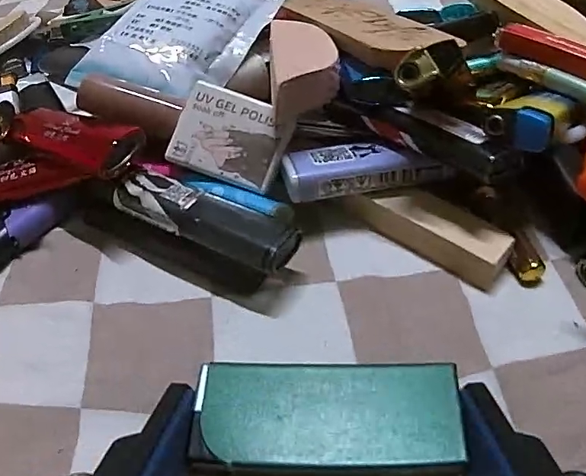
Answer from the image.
[request] Depth of the spot at pixel (485, 438) from the viewer?
[reply] About 8.8 centimetres
[request] Tell me the distance between the camera and the spot at pixel (172, 154).
[reply] About 15.9 centimetres
[request] Camera-to-checkered bedcover at pixel (38, 346) range?
[reply] About 12.9 centimetres
